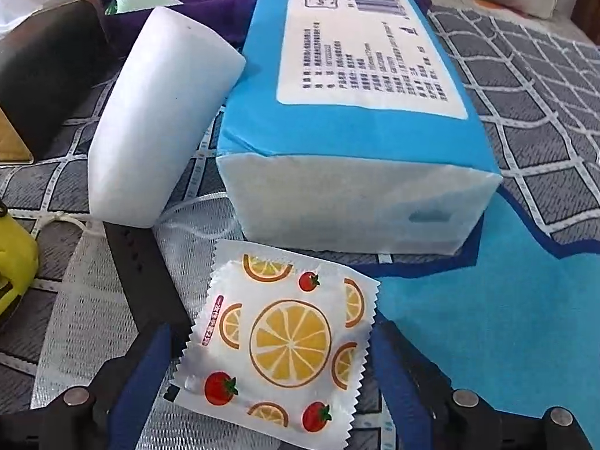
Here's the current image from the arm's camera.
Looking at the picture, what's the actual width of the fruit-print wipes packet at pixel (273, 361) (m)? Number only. 0.060
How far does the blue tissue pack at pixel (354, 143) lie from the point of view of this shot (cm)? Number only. 9.5
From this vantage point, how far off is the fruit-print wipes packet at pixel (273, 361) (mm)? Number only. 112
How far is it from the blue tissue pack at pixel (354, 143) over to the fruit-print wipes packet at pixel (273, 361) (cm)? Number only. 7.2
